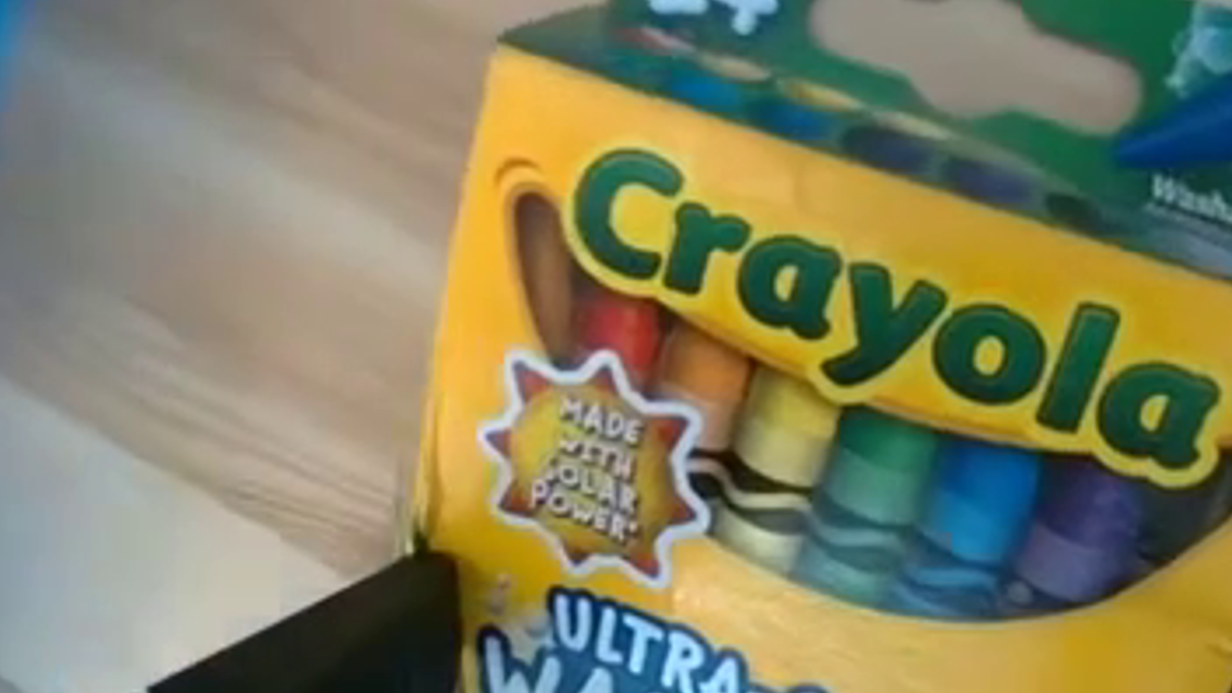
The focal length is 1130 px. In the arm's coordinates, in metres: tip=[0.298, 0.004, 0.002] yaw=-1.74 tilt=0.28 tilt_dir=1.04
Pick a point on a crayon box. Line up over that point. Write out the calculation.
Crayon box: at (887, 565)
Where the gripper would land: (850, 602)
Gap right in the picture ≈ 0.005 m
Gap up in the picture ≈ 0.011 m
Picture right, in the arm's axes = (cos(yaw), sin(yaw)) = (cos(-1.74), sin(-1.74)) = (-0.168, -0.986)
Picture up, in the arm's axes = (-sin(yaw), cos(yaw)) = (0.986, -0.168)
Move = gap right × picture right + gap up × picture up = 0.005 × (-0.168, -0.986) + 0.011 × (0.986, -0.168) = (0.010, -0.007) m
Goal = tip + move = (0.298, 0.004) + (0.010, -0.007) = (0.308, -0.003) m
Length of the move = √(0.010² + (-0.007)²) = 0.012 m
Already lined up (within 0.02 m)? 0.012 < 0.02, so yes
